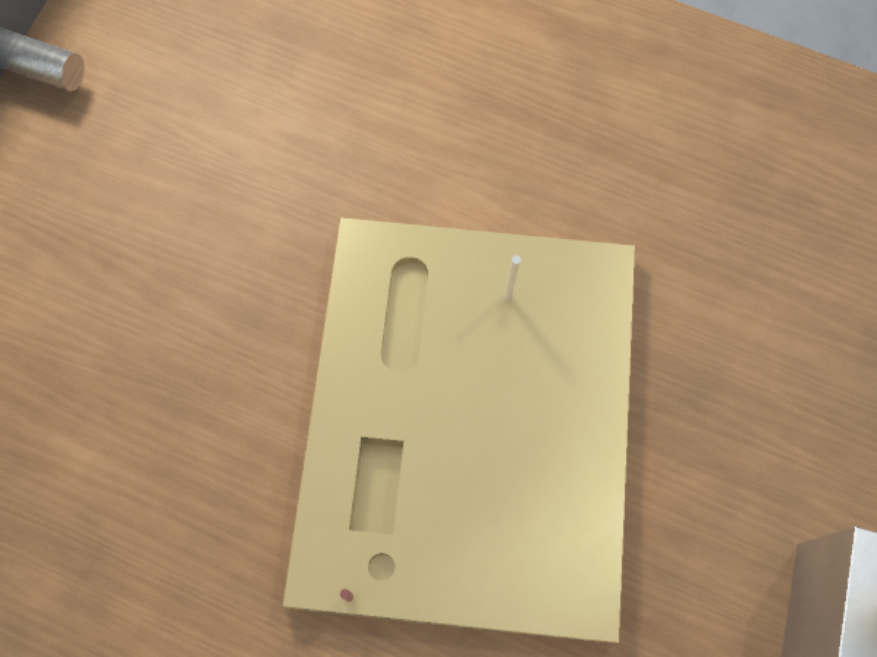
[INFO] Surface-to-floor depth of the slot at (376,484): 0.012 meters
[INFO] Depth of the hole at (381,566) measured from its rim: 0.007 meters
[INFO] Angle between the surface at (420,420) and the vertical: 90 deg
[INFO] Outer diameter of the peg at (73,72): 0.020 meters
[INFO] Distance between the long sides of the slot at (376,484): 0.021 meters
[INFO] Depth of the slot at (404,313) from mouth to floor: 0.006 meters
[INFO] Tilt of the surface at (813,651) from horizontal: 90 deg
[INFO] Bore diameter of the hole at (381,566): 0.013 meters
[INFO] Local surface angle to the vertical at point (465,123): 90 deg
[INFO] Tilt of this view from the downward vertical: 21 deg
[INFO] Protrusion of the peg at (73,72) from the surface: 0.050 meters
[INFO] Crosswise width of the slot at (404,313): 0.019 meters
